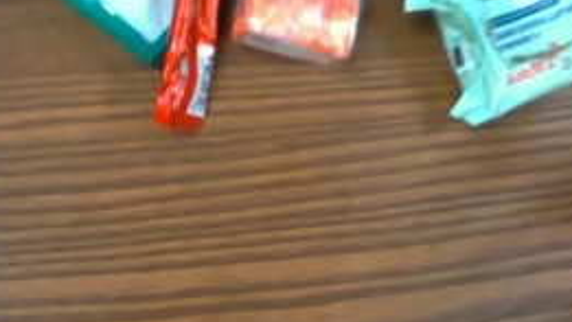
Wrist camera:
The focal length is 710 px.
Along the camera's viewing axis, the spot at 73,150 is 32.0cm out.
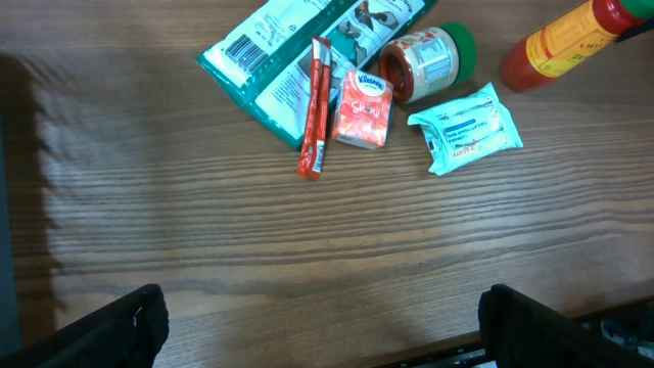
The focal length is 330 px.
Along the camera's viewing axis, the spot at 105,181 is 31.8cm out.
